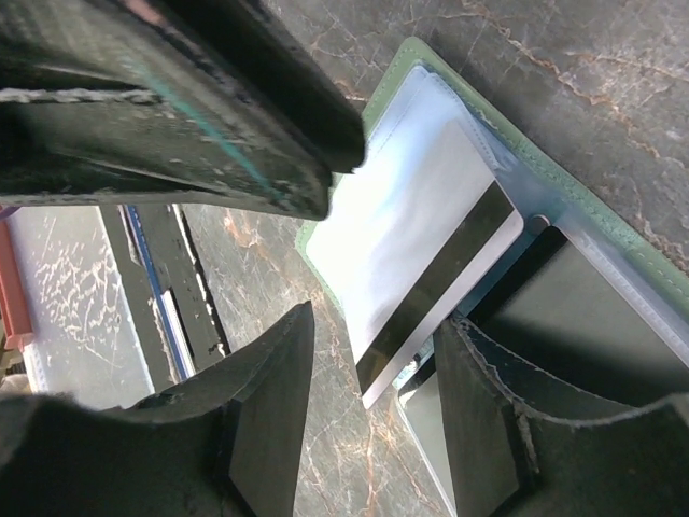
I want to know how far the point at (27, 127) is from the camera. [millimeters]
Around 101 mm.
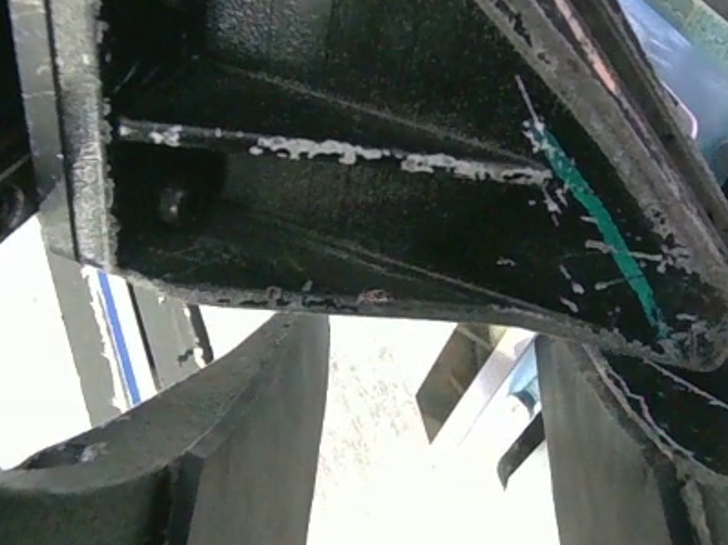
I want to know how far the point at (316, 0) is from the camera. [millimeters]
Around 82 mm.
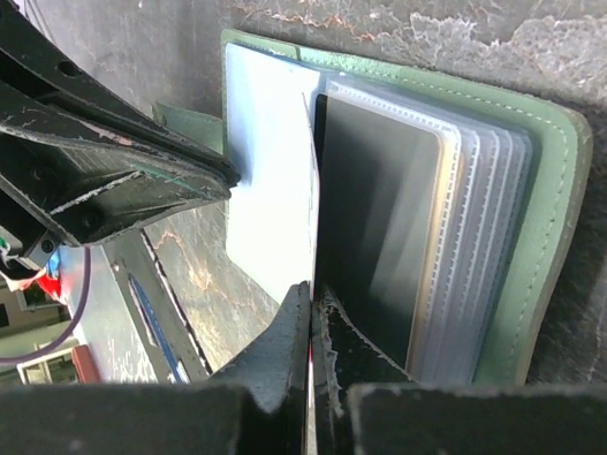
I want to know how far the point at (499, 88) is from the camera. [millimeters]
Around 107 mm.
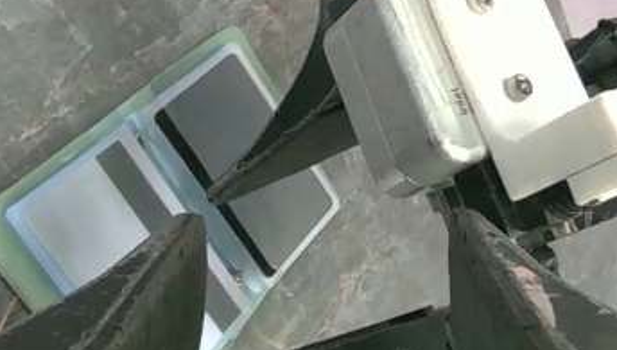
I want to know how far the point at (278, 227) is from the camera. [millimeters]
Around 342 mm.
